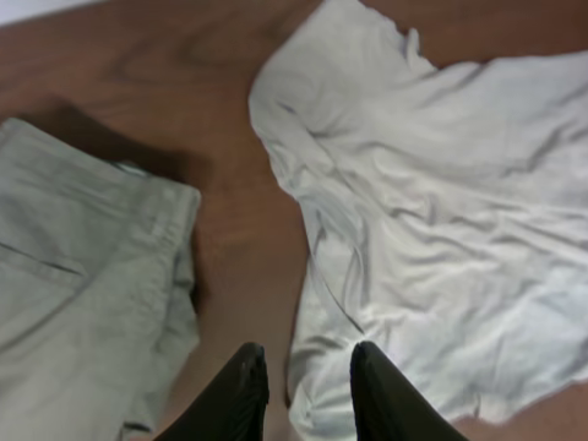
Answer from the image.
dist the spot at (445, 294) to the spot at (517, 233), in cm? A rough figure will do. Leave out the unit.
12
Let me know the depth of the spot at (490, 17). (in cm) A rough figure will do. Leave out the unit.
51
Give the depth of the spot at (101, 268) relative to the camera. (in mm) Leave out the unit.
347
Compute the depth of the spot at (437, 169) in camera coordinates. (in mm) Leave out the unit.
479
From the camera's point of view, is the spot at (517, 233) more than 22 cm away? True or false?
true
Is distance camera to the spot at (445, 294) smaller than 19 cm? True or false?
false
